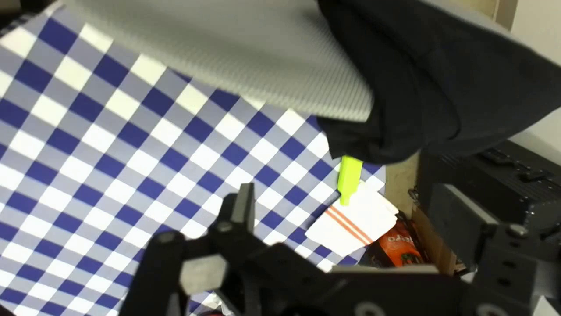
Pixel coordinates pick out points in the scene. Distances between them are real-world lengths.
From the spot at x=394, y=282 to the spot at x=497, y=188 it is 136.9 cm.
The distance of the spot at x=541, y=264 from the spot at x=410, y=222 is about 187.5 cm.
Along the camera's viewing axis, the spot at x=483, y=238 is 12.4 cm out.
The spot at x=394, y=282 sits 9.2 cm from the camera.
